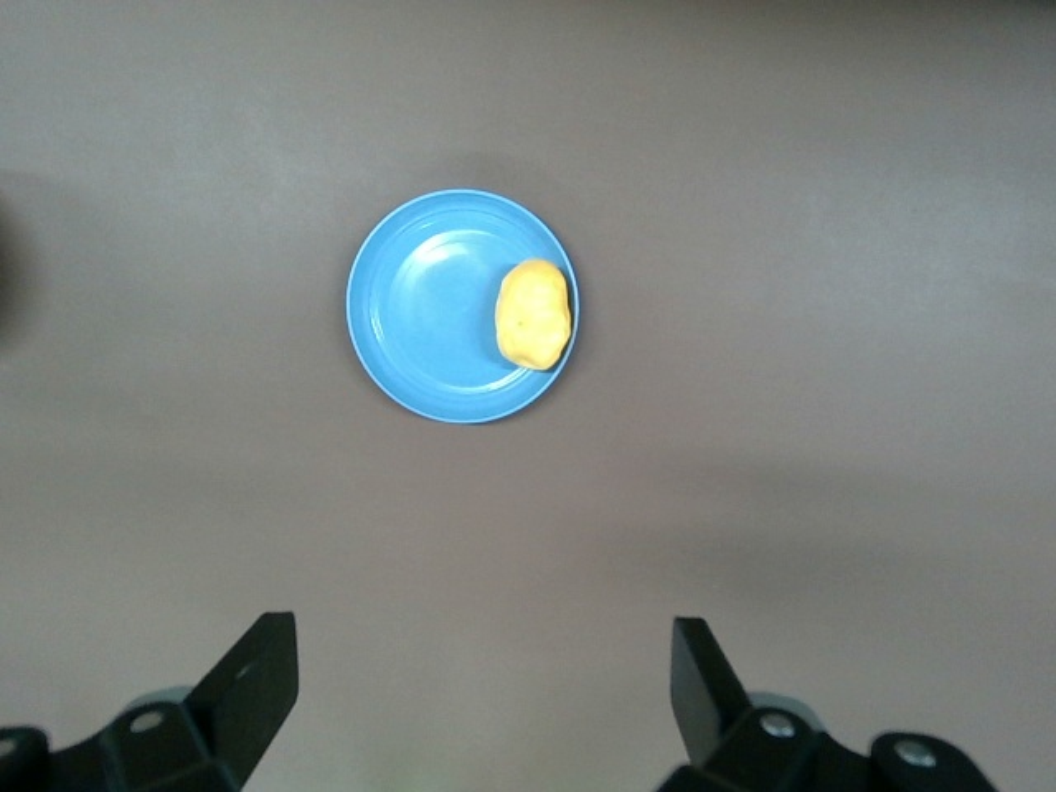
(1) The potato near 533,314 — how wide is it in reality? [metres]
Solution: Something like 0.06 metres.
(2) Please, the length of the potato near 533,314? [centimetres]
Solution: Approximately 9 centimetres.
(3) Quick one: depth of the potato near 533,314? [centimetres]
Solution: The depth is 52 centimetres.
